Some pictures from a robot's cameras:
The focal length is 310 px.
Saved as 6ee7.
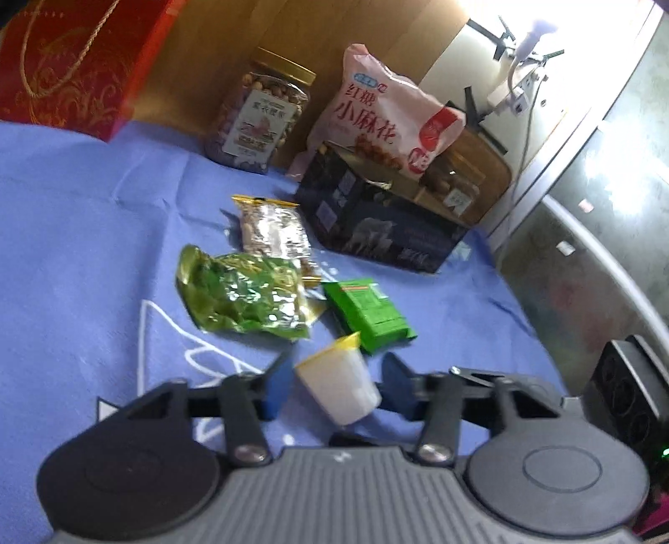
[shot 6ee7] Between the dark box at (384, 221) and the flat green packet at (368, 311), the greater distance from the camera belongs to the dark box.
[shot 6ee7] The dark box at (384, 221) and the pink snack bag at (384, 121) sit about one hundred eighty-eight millimetres from each other.
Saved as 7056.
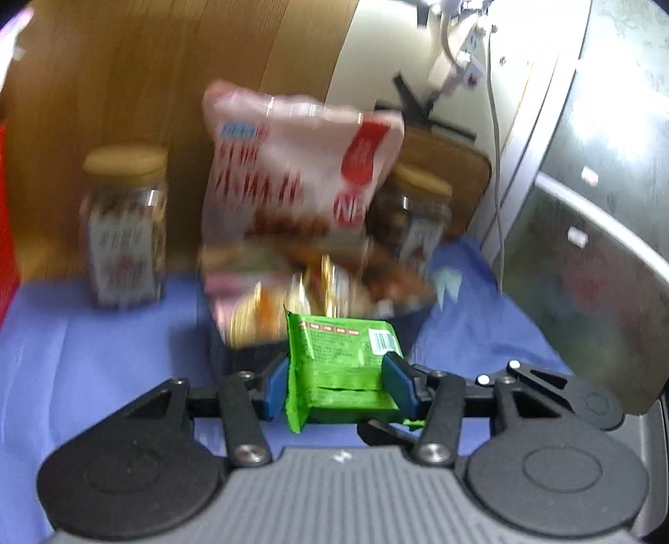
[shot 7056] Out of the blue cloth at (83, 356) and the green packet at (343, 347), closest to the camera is the green packet.
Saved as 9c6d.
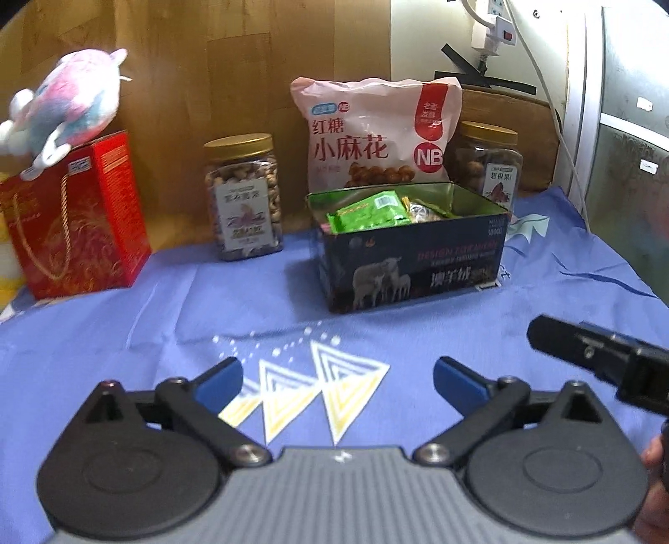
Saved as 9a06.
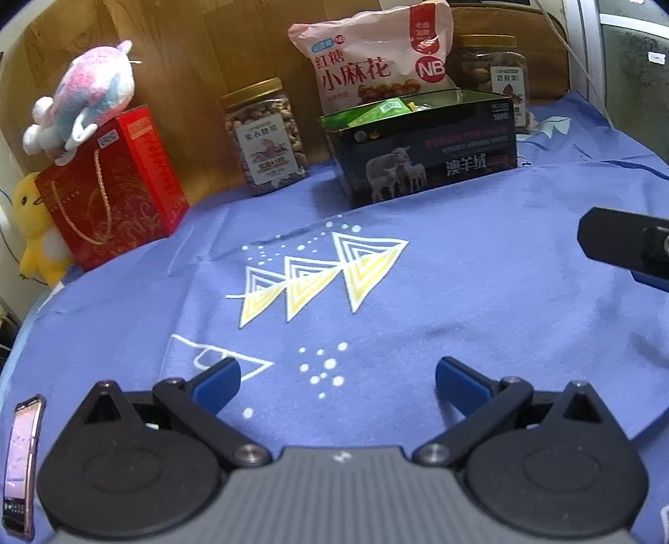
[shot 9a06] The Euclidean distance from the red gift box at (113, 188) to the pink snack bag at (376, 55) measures four hundred three millimetres.
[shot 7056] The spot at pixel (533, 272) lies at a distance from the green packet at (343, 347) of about five hundred thirty-nine millimetres.
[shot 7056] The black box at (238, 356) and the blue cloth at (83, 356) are one hundred sixty-six millimetres apart.
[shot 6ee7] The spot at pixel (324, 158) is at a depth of three hundred thirty-nine millimetres.
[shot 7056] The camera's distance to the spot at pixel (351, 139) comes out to three hundred thirty millimetres.
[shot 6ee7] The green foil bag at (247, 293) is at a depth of one hundred eighty-nine millimetres.
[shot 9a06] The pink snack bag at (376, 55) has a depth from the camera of three hundred thirty millimetres.
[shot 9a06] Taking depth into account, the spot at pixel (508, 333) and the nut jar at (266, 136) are three hundred sixty millimetres apart.
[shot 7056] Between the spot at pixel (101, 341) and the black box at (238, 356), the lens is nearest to the black box at (238, 356).
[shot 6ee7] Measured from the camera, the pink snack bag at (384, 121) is four hundred two millimetres away.
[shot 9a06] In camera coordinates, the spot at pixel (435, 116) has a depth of two hundred fifty-one millimetres.
